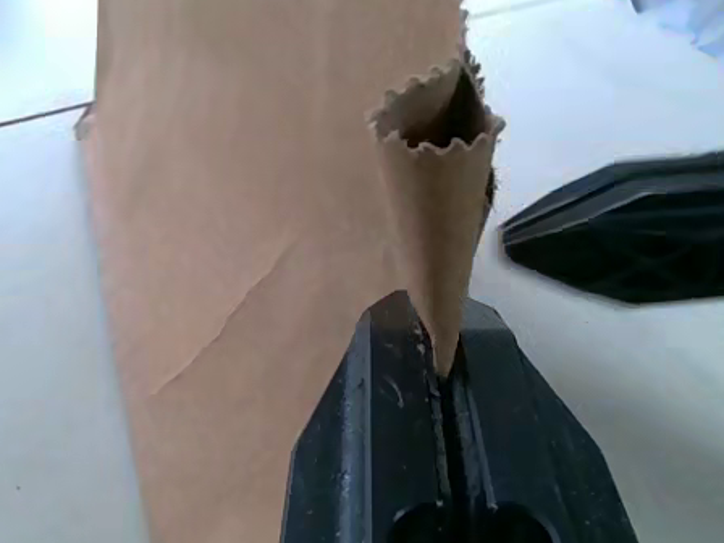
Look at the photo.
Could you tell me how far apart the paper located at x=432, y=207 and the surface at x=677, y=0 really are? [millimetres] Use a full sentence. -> The real-world distance between the paper located at x=432, y=207 and the surface at x=677, y=0 is approximately 911 mm.
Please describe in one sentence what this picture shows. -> A black gripper holds a pinched edge of brown paper that has a serrated edge, above a white surface, with another dark pointed object visible at the right.
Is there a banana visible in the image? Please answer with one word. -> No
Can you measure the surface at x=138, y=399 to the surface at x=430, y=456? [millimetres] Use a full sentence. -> distance from the surface at x=138, y=399 to the surface at x=430, y=456 is roughly 133 mm
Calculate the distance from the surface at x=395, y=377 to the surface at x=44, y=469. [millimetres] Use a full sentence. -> The segment joining the surface at x=395, y=377 and the surface at x=44, y=469 has a length of 132 mm.
